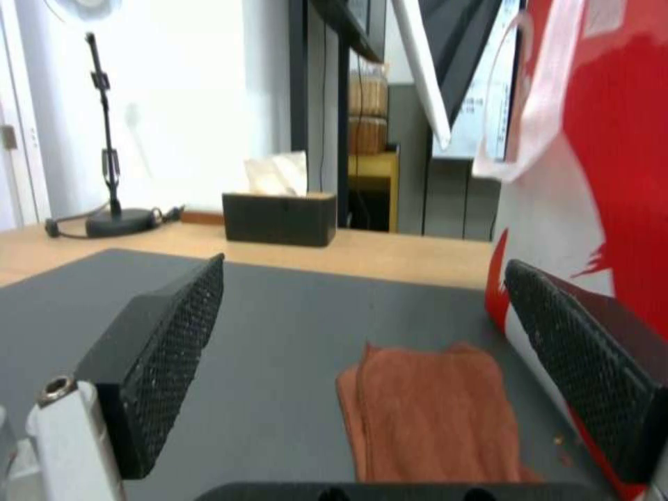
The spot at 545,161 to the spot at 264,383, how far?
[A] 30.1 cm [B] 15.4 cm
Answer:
A
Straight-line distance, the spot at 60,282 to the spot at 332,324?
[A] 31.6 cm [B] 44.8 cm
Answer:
B
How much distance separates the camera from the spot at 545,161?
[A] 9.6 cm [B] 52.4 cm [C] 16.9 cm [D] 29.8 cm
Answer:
D
